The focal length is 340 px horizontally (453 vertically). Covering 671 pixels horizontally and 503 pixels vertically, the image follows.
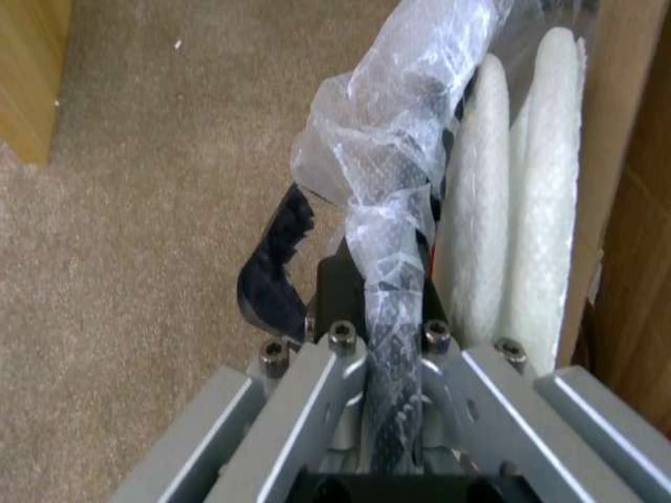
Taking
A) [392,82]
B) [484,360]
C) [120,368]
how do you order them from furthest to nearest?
1. [120,368]
2. [392,82]
3. [484,360]

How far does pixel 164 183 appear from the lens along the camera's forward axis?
1.457 feet

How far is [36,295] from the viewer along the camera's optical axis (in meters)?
0.372

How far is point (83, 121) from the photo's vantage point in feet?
1.451

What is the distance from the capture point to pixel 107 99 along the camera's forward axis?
460 mm

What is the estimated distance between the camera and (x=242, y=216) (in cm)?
45.6

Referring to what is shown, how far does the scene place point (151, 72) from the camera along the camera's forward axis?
0.489 meters

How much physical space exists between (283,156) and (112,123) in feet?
0.755

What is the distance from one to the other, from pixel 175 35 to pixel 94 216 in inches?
9.73

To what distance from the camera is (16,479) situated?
12.88 inches

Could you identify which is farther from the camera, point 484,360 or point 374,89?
point 374,89

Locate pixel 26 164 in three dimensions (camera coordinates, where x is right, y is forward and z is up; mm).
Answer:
(-374, 407, 82)

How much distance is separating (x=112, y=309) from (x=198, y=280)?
0.314ft

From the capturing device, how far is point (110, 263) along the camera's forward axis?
39.9 centimetres

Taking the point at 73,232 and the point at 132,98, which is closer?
the point at 73,232

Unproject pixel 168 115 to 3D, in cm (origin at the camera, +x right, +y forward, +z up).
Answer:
(-23.3, 47.5, 14.7)

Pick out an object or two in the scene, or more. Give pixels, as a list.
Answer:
- bunched plastic liner [391,160]

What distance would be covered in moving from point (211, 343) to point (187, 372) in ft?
0.114
